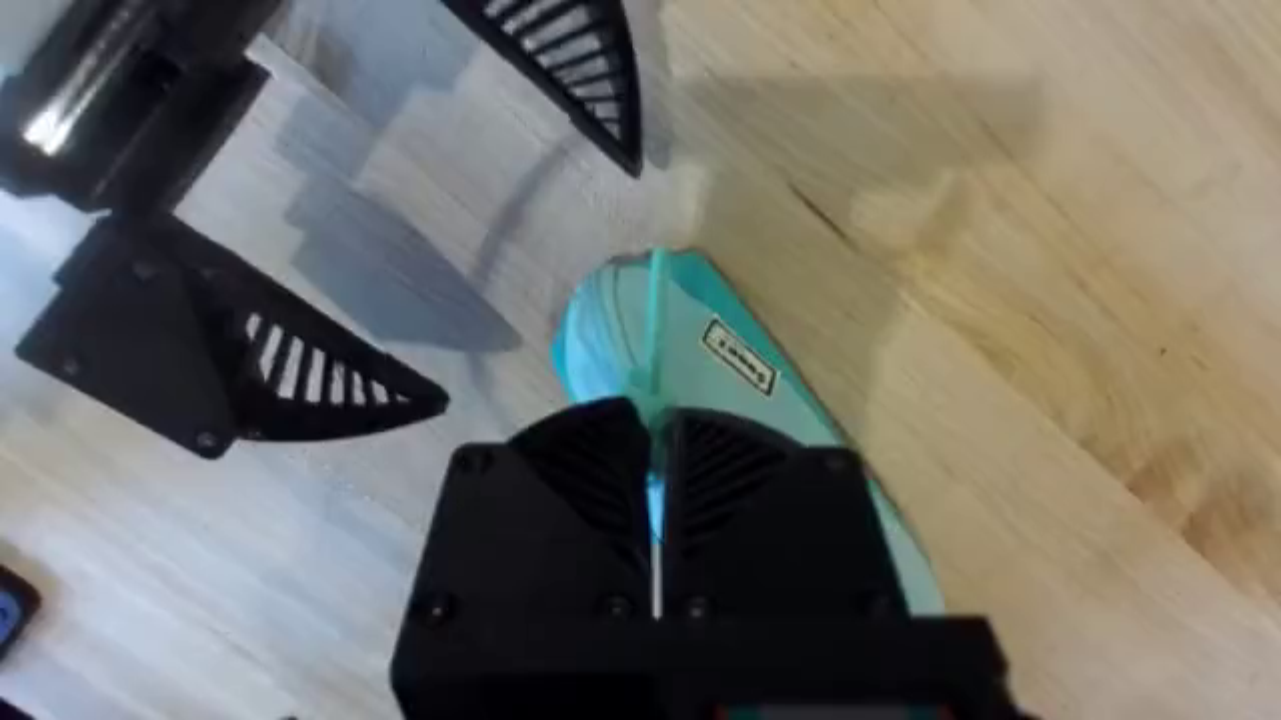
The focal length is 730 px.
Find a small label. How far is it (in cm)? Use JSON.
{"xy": [727, 347], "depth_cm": 27.2}
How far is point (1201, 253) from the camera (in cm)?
29.3
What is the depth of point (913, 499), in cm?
32.6
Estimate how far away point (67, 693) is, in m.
0.372
